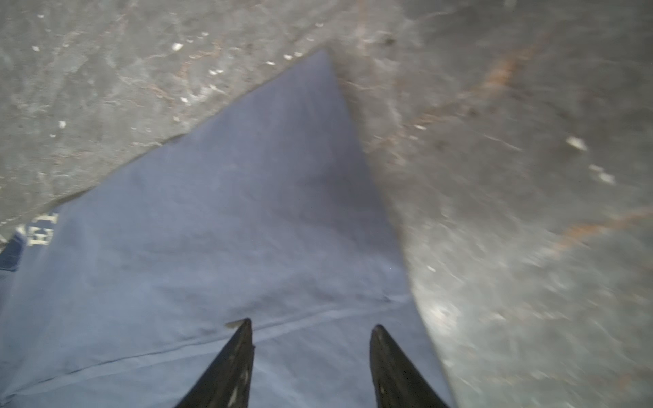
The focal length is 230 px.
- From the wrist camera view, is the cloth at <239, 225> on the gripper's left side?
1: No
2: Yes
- 2
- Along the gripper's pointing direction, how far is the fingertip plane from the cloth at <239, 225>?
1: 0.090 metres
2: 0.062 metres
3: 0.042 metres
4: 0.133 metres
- 1
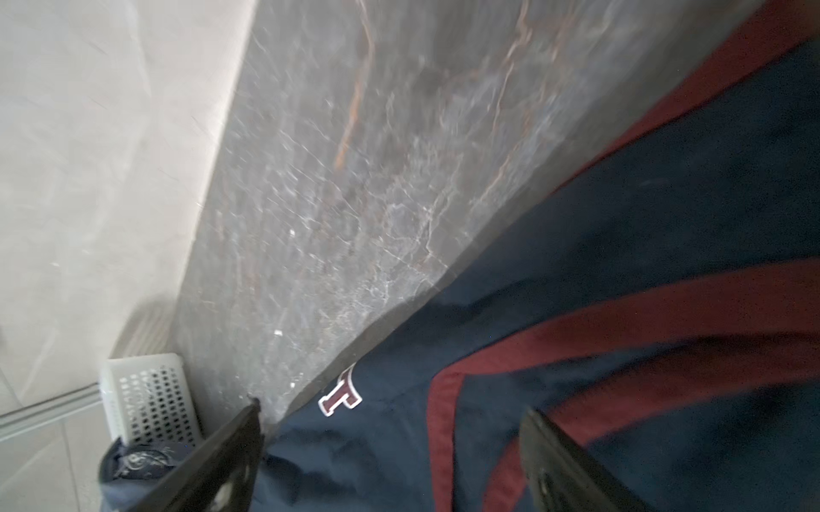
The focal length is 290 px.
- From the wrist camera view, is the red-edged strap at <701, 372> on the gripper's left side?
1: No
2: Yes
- 1
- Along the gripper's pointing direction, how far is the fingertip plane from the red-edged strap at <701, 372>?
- 0.006 metres
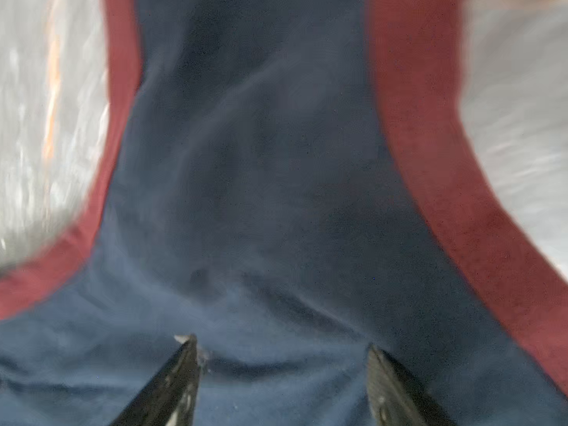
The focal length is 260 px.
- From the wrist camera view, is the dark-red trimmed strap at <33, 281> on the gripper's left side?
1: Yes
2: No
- 1
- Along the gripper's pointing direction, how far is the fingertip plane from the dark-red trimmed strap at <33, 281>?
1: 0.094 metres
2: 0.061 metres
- 2
